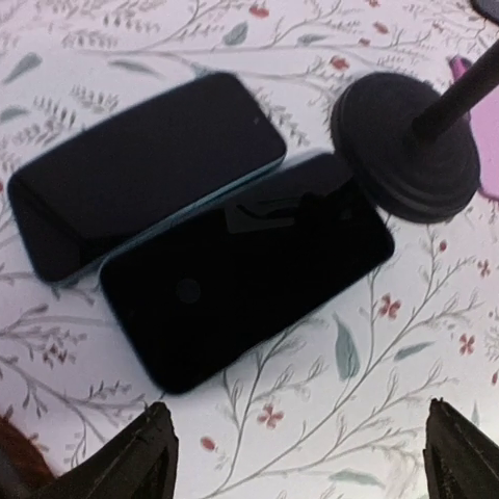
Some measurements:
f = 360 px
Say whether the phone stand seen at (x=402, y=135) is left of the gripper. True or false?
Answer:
False.
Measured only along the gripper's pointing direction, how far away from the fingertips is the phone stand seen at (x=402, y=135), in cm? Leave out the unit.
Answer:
15.1
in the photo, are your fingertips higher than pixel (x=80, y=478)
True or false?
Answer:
True.
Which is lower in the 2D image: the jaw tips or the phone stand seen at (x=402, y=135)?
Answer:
The jaw tips.
